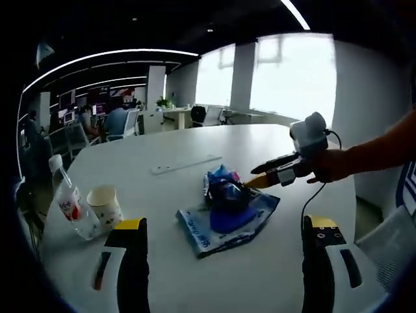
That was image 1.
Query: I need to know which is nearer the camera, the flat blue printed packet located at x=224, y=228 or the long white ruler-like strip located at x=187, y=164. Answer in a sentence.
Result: The nearer to the camera, of the flat blue printed packet located at x=224, y=228 and the long white ruler-like strip located at x=187, y=164, is the flat blue printed packet.
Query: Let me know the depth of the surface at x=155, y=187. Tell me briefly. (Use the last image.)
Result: The surface at x=155, y=187 appears at a camera distance of 356mm.
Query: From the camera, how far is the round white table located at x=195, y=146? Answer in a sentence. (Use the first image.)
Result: The estimated depth of the round white table located at x=195, y=146 from the camera is 688mm.
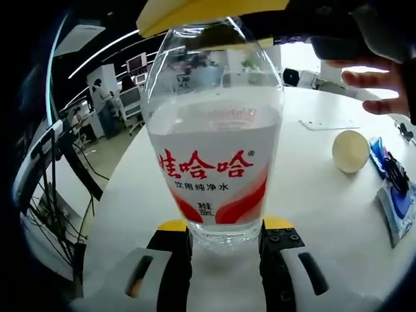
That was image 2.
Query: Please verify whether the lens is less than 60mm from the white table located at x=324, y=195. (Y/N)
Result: N.
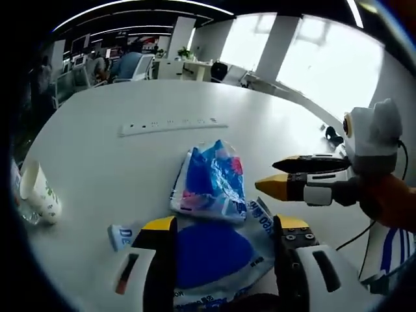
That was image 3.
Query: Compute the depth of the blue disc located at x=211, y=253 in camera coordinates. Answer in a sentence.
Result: Measured from the camera, the blue disc located at x=211, y=253 is 133mm away.
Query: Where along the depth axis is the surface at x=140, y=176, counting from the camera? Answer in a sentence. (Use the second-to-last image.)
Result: The photo places the surface at x=140, y=176 at a depth of 203mm.
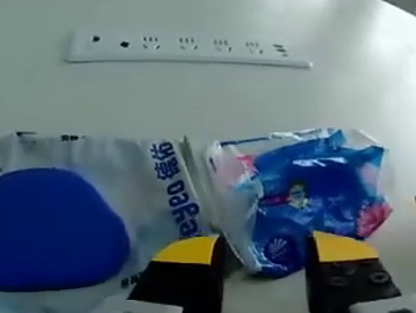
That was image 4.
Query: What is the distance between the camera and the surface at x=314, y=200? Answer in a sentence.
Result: Looking through the camera, the surface at x=314, y=200 is about 186mm away.
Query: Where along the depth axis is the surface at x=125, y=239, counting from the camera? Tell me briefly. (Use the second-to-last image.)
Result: The camera is separated from the surface at x=125, y=239 by 107mm.
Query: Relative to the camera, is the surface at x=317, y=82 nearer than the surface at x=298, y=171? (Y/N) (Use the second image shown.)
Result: N.
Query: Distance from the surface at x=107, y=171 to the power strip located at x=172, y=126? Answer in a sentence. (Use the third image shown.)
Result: Measured point to point, the power strip located at x=172, y=126 and the surface at x=107, y=171 are 193mm apart.
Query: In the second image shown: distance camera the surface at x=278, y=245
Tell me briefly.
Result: The surface at x=278, y=245 lies at roughly 64mm from the camera.
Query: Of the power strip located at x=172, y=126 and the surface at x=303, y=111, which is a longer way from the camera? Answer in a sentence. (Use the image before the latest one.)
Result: Measured from the camera, the farther of the power strip located at x=172, y=126 and the surface at x=303, y=111 is the surface at x=303, y=111.
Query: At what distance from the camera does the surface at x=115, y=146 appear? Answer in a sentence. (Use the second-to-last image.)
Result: The distance between the lens and the surface at x=115, y=146 is 221mm.
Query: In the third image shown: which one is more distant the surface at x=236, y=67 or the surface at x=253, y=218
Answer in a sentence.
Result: Out of the surface at x=236, y=67 and the surface at x=253, y=218, the one further from the camera is the surface at x=236, y=67.
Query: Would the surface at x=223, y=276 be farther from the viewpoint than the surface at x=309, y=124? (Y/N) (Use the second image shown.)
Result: N.
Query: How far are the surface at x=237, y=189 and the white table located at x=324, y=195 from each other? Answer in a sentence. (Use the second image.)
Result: The real-world distance between the surface at x=237, y=189 and the white table located at x=324, y=195 is approximately 157mm.
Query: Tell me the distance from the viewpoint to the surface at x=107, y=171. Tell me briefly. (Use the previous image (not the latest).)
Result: The depth of the surface at x=107, y=171 is 177mm.
